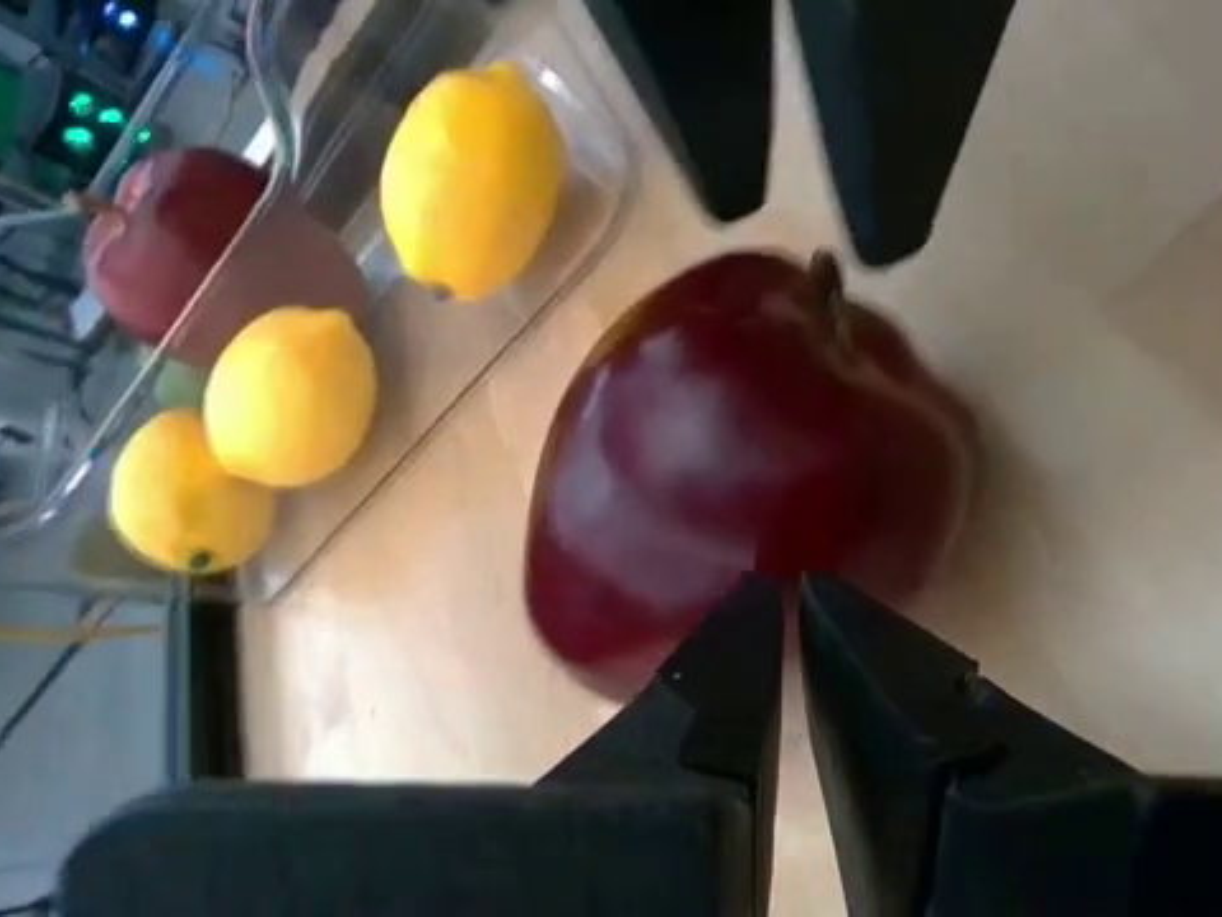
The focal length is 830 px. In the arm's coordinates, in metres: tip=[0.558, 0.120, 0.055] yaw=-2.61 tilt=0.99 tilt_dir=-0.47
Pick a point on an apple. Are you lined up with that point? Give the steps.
Apple: pixel (747, 472)
Where the gripper would land if lowered straight down: (975, 669)
Gap right in the picture ≈ -0.004 m
Gap up in the picture ≈ 0.020 m
Picture right, in the arm's axes = (cos(yaw), sin(yaw)) = (cos(-2.61), sin(-2.61)) = (-0.862, -0.507)
Picture up, in the arm's axes = (-sin(yaw), cos(yaw)) = (0.507, -0.862)
Move = gap right * picture right + gap up * picture up = -0.004 * (-0.862, -0.507) + 0.020 * (0.507, -0.862) = (0.014, -0.015) m
Goal = tip + move = (0.558, 0.120) + (0.014, -0.015) = (0.572, 0.105) m
Length of the move = sqrt(0.014^2 + (-0.015)^2) = 0.021 m
Lined up (within 0.02 m)? 0.021 >= 0.02, so no
